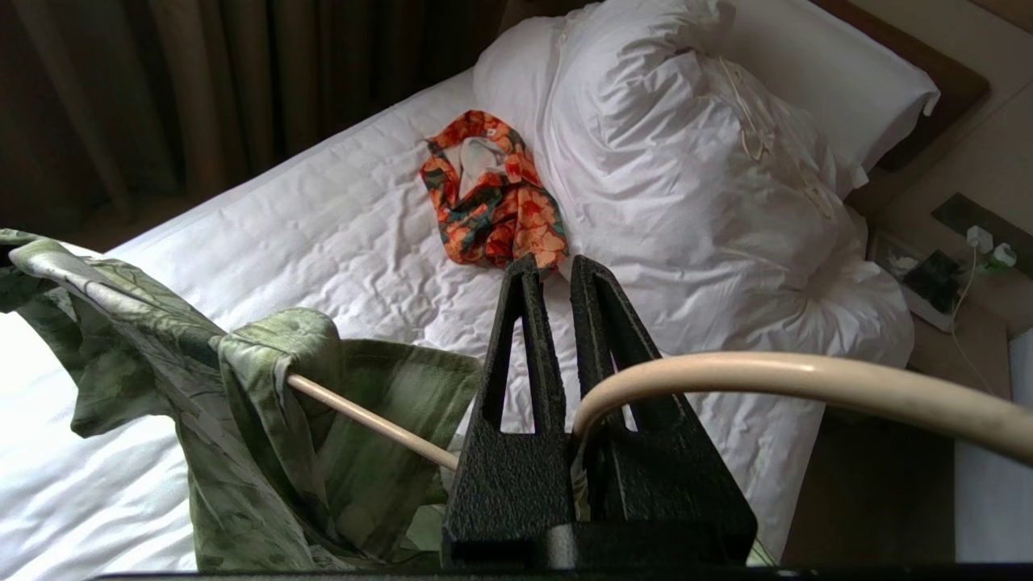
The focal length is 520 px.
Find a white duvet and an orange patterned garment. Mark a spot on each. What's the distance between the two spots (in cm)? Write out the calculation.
White duvet: at (313, 239), depth ~ 96.7 cm
Orange patterned garment: at (500, 224), depth ~ 99.8 cm
Difference in the image plane ~ 35.0 cm
Depth difference = 99.8 - 96.7 = 3.1 cm
Total distance = sqrt(difference in the image plane**2 + depth difference**2) = sqrt(35.0**2 + 3.1**2) = 35.1 cm
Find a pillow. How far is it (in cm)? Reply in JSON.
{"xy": [866, 94], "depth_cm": 114.8}
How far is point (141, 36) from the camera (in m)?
1.48
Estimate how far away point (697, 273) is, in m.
0.95
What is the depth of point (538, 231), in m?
1.00
